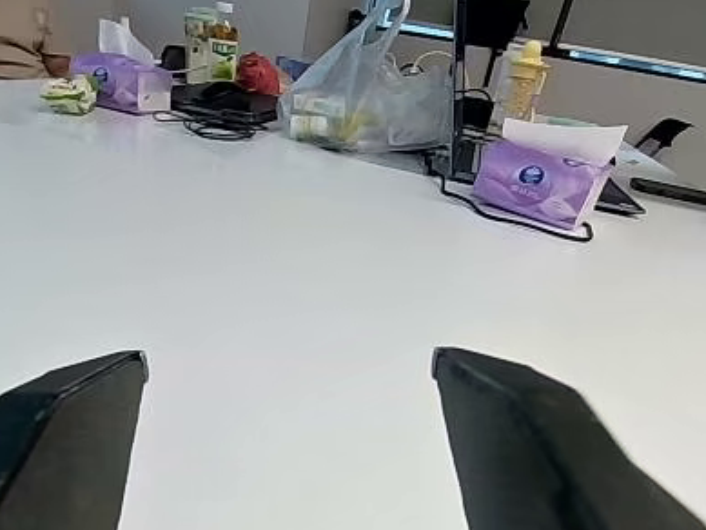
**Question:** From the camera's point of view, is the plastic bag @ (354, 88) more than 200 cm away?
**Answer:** Nope.

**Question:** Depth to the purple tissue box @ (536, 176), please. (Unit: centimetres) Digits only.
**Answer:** 64.1

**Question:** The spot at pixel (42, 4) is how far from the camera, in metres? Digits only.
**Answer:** 1.444

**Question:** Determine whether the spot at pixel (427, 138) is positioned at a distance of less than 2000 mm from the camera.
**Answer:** Yep.

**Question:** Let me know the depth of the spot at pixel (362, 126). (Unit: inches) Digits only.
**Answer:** 32.7

